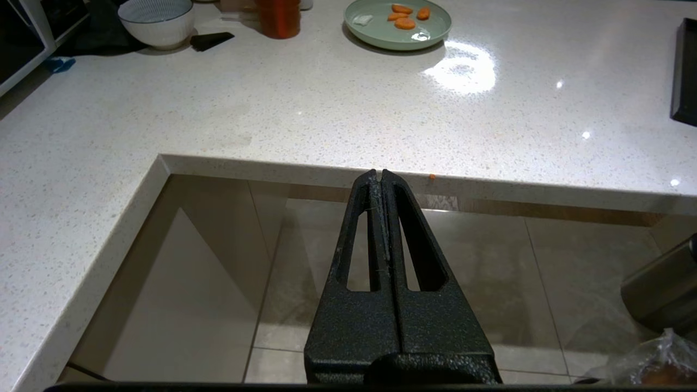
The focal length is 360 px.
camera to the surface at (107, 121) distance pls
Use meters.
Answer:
0.488 m
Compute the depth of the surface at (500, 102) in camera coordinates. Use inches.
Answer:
21.5 in
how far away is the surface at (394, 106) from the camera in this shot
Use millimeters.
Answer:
527 mm
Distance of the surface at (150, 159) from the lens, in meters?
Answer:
0.441 m
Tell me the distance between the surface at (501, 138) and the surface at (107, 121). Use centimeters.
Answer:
54.2 cm
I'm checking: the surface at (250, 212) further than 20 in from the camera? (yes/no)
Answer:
yes
